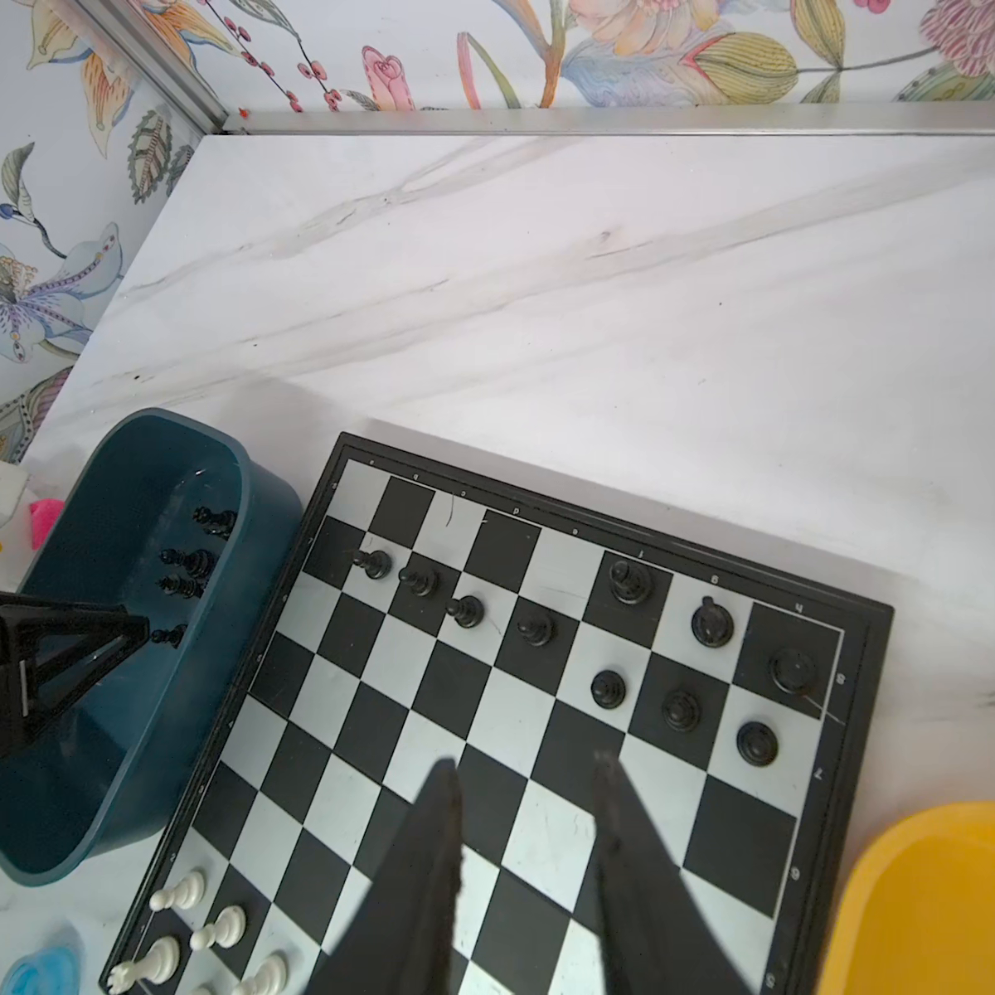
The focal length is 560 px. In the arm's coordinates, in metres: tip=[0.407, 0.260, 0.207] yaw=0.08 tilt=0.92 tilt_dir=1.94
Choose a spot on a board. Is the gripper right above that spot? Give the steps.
Board: pixel (371, 689)
Spot straight below the gripper: (655, 746)
Offset right in the image ≈ -0.148 m
Offset up in the image ≈ 0.026 m
Image right, in the arm's axes = (cos(yaw), sin(yaw)) = (cos(0.08), sin(0.08)) = (0.997, 0.080)
Image up, in the arm's axes = (-sin(yaw), cos(yaw)) = (-0.080, 0.997)
Move = offset right × image right + offset up × image up = -0.148 × (0.997, 0.080) + 0.026 × (-0.080, 0.997) = (-0.150, 0.014) m
New position = tip + move = (0.407, 0.260) + (-0.150, 0.014) = (0.257, 0.274) m
Distance to move = √((-0.150)² + 0.014²) = 0.151 m
Lined up (within 0.02 m)? 0.151 ≥ 0.02, so no
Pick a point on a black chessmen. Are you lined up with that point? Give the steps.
Black chessmen: pixel (709, 623)
Spot straight below the gripper: (655, 746)
Offset right in the image ≈ 0.031 m
Offset up in the image ≈ 0.043 m
Image right, in the arm's axes = (cos(yaw), sin(yaw)) = (cos(0.08), sin(0.08)) = (0.997, 0.080)
Image up, in the arm's axes = (-sin(yaw), cos(yaw)) = (-0.080, 0.997)
Move = offset right × image right + offset up × image up = 0.031 × (0.997, 0.080) + 0.043 × (-0.080, 0.997) = (0.027, 0.045) m
New position = tip + move = (0.407, 0.260) + (0.027, 0.045) = (0.434, 0.305) m
Distance to move = √(0.027² + 0.045²) = 0.052 m
Lined up (within 0.02 m)? 0.052 ≥ 0.02, so no
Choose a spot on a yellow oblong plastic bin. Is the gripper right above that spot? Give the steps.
Yellow oblong plastic bin: pixel (991, 900)
Spot straight below the gripper: (655, 746)
Offset right in the image ≈ 0.114 m
Offset up in the image ≈ -0.047 m
Image right, in the arm's axes = (cos(yaw), sin(yaw)) = (cos(0.08), sin(0.08)) = (0.997, 0.080)
Image up, in the arm's axes = (-sin(yaw), cos(yaw)) = (-0.080, 0.997)
Move = offset right × image right + offset up × image up = 0.114 × (0.997, 0.080) + (-0.047) × (-0.080, 0.997) = (0.117, -0.038) m
New position = tip + move = (0.407, 0.260) + (0.117, -0.038) = (0.524, 0.222) m
Distance to move = √(0.117² + (-0.038)²) = 0.123 m
Lined up (within 0.02 m)? 0.123 ≥ 0.02, so no
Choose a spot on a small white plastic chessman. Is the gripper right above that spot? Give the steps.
Small white plastic chessman: pixel (156, 965)
Spot straight below the gripper: (655, 746)
Offset right in the image ≈ -0.260 m
Offset up in the image ≈ -0.095 m
Image right, in the arm's axes = (cos(yaw), sin(yaw)) = (cos(0.08), sin(0.08)) = (0.997, 0.080)
Image up, in the arm's axes = (-sin(yaw), cos(yaw)) = (-0.080, 0.997)
Move = offset right × image right + offset up × image up = -0.260 × (0.997, 0.080) + (-0.095) × (-0.080, 0.997) = (-0.252, -0.116) m
New position = tip + move = (0.407, 0.260) + (-0.252, -0.116) = (0.155, 0.144) m
Distance to move = √((-0.252)² + (-0.116)²) = 0.277 m
Lined up (within 0.02 m)? 0.277 ≥ 0.02, so no
